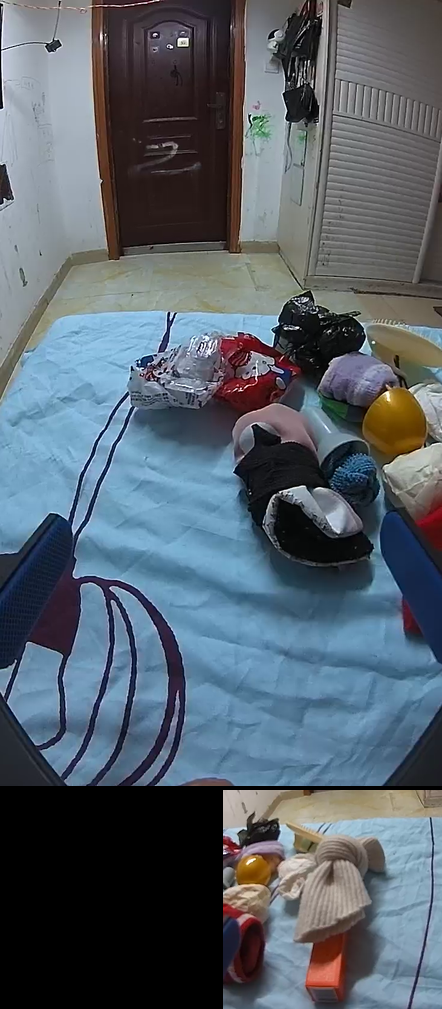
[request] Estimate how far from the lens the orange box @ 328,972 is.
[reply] about 17.0 cm
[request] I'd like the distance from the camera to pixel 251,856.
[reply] about 27.8 cm
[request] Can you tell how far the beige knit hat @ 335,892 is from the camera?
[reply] about 21.0 cm
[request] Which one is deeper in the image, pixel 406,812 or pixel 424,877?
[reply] pixel 406,812
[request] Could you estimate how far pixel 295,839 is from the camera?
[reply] about 34.3 cm
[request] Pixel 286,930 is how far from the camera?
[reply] about 23.9 cm
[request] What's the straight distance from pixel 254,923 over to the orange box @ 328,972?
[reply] about 7.5 cm
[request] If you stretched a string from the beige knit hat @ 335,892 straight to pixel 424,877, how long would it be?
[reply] about 10.7 cm
